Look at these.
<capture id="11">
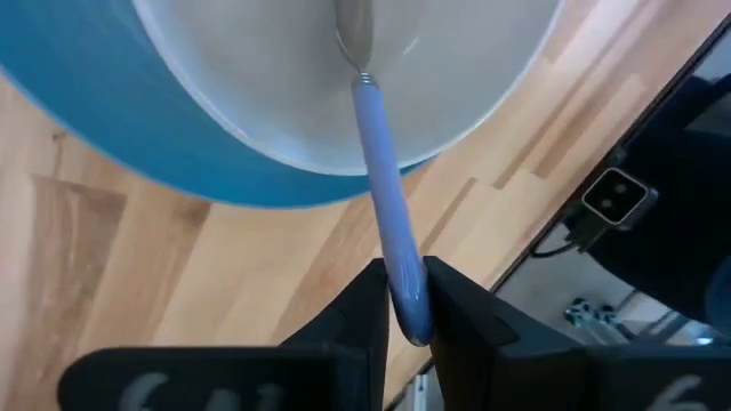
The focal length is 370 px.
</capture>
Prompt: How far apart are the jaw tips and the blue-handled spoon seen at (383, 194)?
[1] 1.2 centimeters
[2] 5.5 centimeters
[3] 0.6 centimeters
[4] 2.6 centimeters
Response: 4

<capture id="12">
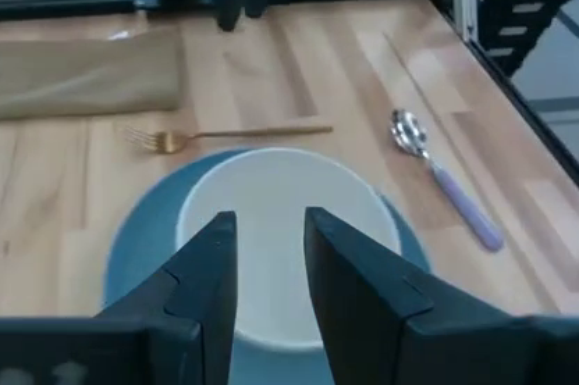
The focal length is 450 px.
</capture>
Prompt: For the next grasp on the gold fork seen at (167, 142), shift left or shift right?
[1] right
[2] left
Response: 2

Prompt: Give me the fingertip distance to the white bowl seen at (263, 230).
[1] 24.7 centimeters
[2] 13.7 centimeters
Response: 1

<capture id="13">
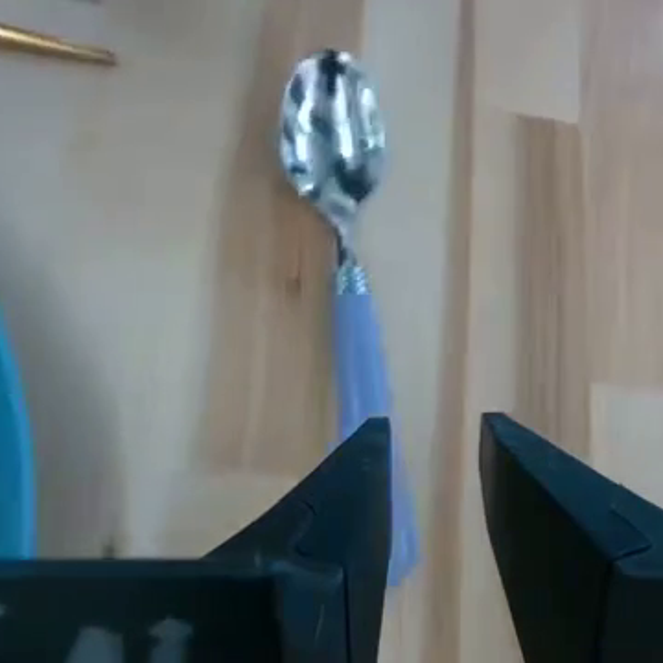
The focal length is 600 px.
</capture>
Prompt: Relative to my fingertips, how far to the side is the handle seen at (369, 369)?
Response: left 1.3 centimeters

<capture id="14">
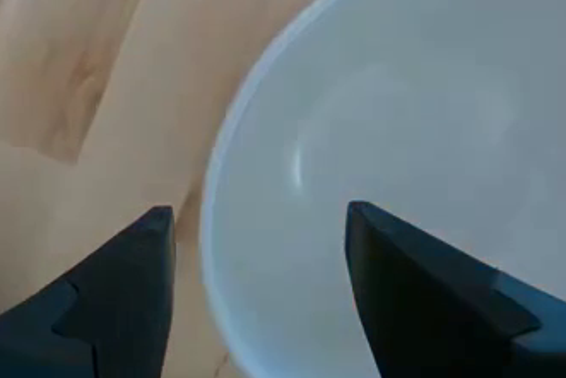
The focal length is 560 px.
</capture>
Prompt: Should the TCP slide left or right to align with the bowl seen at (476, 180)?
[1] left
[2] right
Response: 2

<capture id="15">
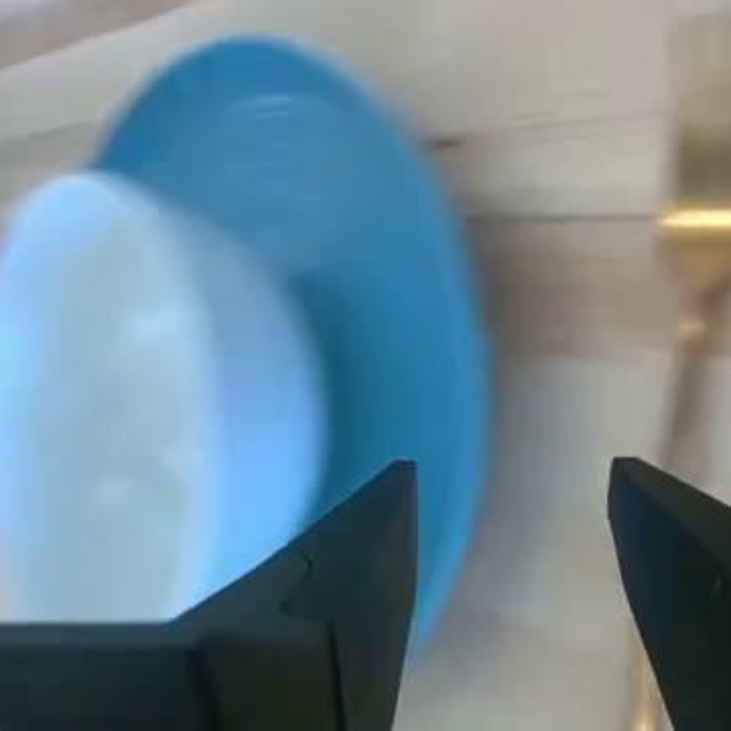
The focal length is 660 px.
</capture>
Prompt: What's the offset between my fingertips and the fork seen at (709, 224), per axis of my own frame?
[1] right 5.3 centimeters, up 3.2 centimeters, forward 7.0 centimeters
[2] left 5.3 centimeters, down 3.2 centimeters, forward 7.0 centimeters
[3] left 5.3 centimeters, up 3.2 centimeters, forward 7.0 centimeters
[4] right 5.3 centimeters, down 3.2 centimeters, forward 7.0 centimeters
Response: 1

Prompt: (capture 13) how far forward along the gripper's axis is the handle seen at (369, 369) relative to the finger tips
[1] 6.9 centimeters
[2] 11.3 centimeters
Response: 1

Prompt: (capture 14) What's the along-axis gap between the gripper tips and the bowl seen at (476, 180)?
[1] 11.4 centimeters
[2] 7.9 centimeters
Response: 1

